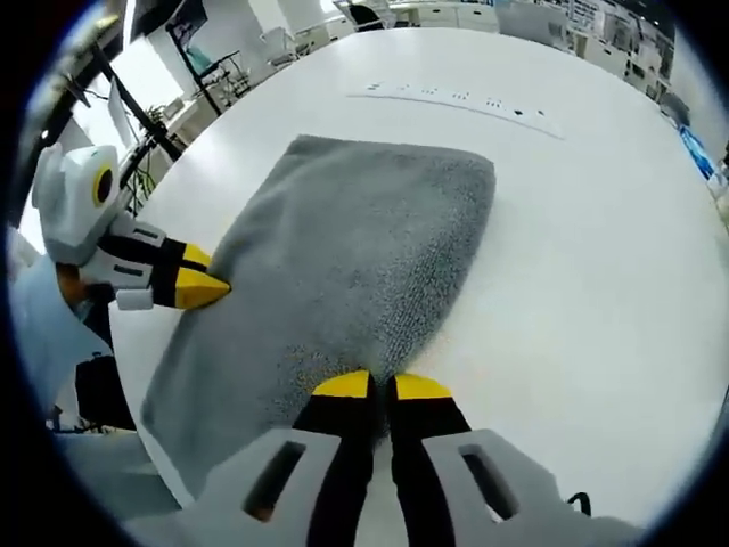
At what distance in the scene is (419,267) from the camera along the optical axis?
12.1 cm

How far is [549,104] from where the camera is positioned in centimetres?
19.1

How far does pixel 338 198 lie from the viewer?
160mm

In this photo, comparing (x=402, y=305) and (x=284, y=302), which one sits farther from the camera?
(x=284, y=302)

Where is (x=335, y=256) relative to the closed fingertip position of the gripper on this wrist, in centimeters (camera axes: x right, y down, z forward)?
(-3.5, -6.1, 1.3)

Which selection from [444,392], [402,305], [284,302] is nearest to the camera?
[444,392]

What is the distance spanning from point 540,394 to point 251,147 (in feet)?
1.328

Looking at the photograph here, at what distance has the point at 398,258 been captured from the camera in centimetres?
12.6

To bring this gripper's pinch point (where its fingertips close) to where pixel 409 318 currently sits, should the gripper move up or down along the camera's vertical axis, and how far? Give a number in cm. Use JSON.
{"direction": "up", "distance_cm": 3.0}

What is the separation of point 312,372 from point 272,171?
0.184 m

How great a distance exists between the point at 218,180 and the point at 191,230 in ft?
0.270

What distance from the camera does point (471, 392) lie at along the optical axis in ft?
0.355

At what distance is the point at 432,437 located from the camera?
0.059 meters

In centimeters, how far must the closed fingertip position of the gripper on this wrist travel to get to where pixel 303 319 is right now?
5.8

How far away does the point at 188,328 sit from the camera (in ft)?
0.508

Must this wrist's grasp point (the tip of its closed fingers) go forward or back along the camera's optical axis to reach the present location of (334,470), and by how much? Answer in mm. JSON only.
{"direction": "back", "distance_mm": 80}

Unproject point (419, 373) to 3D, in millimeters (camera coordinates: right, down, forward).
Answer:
(24, 57, 120)

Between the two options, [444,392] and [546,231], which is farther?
[546,231]

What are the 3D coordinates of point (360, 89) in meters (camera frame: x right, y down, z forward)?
(-0.021, -0.258, 0.281)

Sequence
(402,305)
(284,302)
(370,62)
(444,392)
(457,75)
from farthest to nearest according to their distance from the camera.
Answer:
(370,62)
(457,75)
(284,302)
(402,305)
(444,392)

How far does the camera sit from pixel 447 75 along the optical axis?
10.09 inches

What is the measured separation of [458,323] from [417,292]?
0.032 metres

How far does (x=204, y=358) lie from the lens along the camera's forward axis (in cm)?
13.9

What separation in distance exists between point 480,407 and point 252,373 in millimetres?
133

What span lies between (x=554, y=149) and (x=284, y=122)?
1.121 ft

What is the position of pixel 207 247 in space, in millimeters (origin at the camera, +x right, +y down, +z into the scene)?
(-175, -20, 209)

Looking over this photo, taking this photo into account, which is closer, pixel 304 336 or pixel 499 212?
pixel 304 336
